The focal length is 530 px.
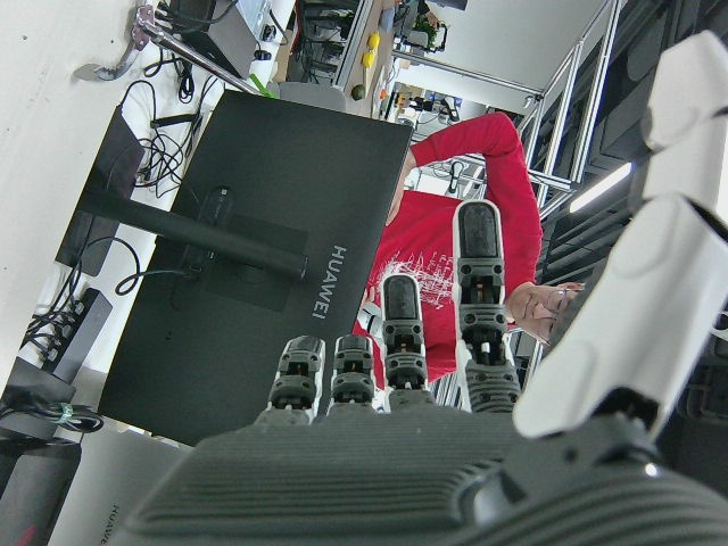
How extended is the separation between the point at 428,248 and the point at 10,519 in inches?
42.55

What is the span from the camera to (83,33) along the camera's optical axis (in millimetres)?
533

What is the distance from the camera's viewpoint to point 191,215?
0.781 metres

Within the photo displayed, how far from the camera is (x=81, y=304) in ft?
2.623

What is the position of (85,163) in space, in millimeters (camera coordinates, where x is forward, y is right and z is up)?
(597, -317, 129)

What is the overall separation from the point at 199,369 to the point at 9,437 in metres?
0.256

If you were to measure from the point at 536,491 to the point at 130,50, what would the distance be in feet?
2.213

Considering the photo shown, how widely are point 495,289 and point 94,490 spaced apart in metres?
0.908

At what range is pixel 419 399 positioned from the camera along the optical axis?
0.223 meters

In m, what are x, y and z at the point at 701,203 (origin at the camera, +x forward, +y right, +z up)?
(0.094, 0.060, 0.013)

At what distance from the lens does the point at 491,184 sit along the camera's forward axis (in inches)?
57.33

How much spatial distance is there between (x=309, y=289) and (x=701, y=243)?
2.175 ft

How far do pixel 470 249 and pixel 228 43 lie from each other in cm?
84.2

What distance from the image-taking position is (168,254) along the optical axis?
2.573ft

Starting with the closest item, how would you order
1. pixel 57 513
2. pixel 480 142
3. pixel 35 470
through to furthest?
pixel 35 470
pixel 57 513
pixel 480 142

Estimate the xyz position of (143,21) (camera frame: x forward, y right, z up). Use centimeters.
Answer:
(61.1, -25.8, 29.8)

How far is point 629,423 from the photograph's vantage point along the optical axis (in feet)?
0.271

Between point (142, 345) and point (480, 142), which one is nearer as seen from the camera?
point (142, 345)

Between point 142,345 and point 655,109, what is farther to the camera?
point 142,345

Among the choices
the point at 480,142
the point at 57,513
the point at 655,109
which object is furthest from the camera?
the point at 480,142

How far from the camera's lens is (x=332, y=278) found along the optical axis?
0.742m

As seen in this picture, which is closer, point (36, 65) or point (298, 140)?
point (36, 65)

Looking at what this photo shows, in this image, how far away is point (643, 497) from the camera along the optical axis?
73 millimetres
